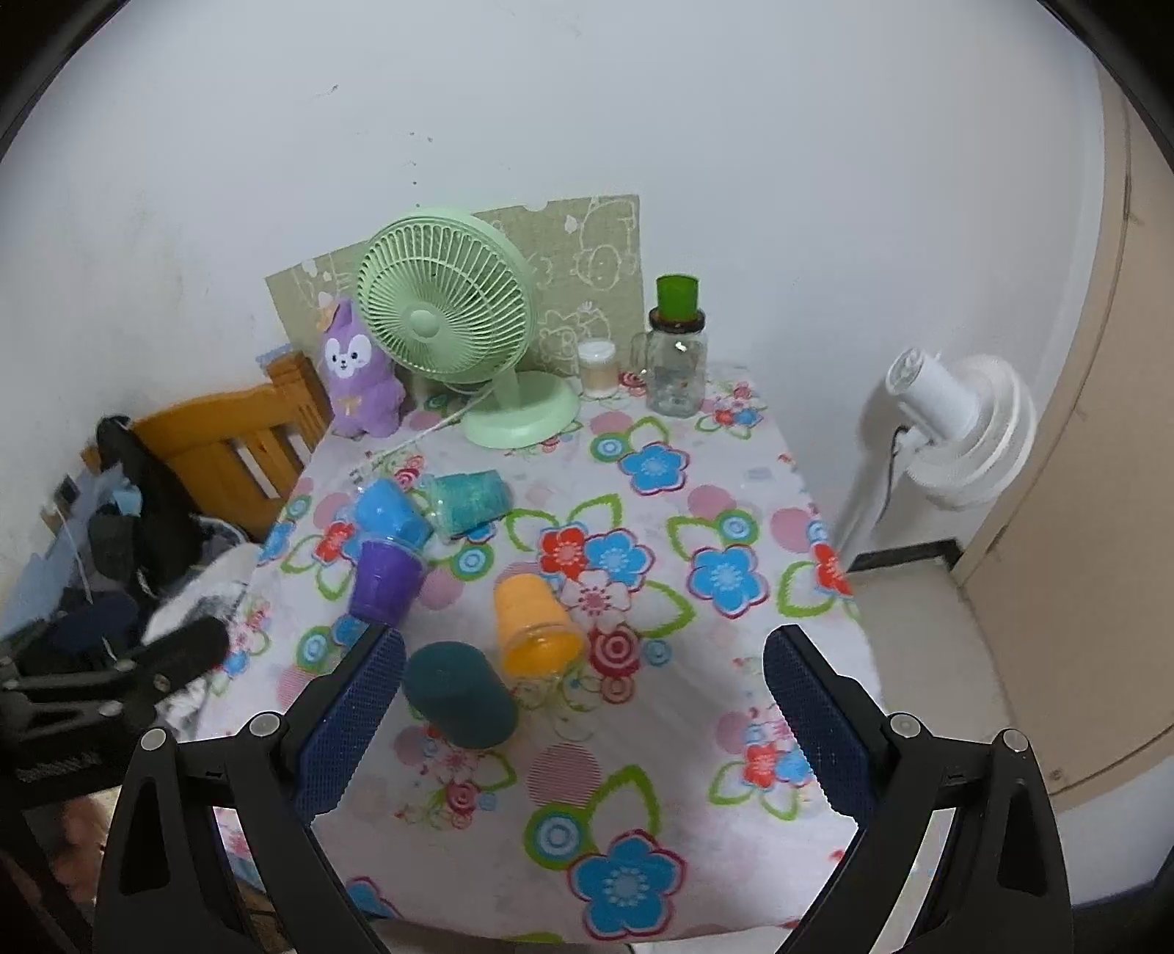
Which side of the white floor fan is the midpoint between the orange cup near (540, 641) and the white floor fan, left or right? left
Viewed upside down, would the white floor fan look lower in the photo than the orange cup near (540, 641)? yes
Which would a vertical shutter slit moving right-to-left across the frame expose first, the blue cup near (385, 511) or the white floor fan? the white floor fan
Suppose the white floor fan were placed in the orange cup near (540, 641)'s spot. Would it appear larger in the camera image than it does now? yes
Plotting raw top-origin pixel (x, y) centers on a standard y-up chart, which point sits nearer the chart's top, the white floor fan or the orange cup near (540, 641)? the orange cup
